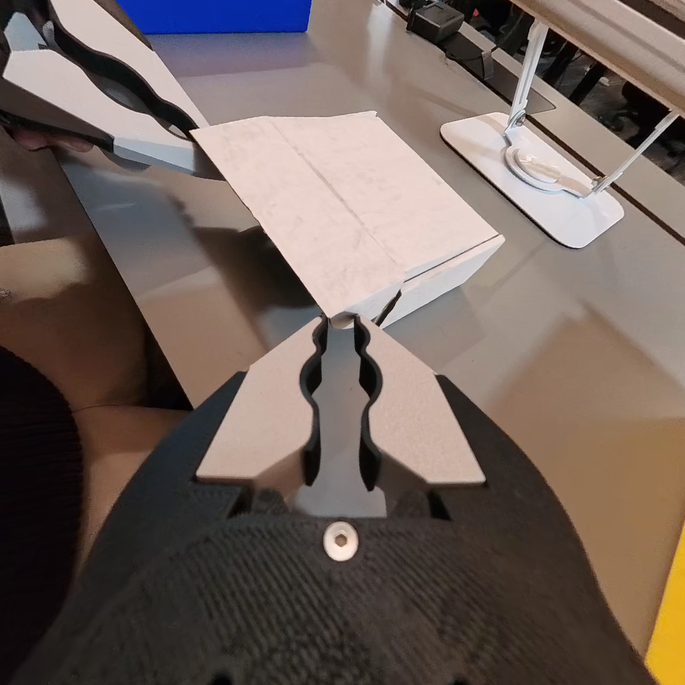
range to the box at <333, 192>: 17.4 cm
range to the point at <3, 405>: 16.8 cm
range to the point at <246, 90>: 30.9 cm
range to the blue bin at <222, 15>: 33.3 cm
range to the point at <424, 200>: 19.6 cm
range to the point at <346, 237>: 16.0 cm
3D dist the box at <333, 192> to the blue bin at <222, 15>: 35.7 cm
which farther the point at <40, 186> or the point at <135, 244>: the point at <40, 186>
